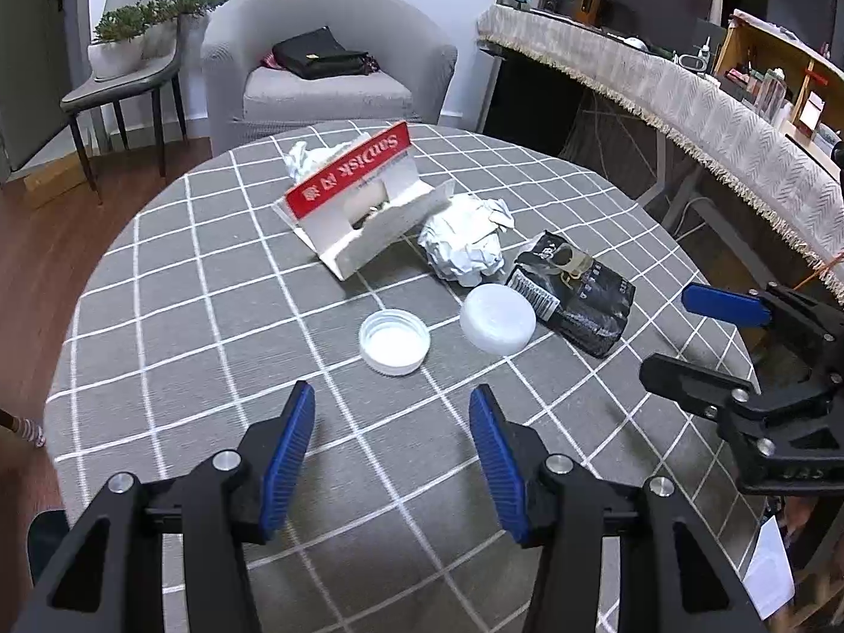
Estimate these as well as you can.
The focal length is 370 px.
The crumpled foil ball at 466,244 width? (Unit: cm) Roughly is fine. 4 centimeters
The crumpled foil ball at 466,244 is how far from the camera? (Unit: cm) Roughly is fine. 18 centimeters
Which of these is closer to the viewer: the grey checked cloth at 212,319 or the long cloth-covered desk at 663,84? the grey checked cloth
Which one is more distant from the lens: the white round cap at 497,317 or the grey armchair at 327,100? the grey armchair
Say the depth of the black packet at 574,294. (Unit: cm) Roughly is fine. 18 centimeters
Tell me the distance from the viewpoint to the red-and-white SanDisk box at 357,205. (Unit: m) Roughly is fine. 0.19 meters
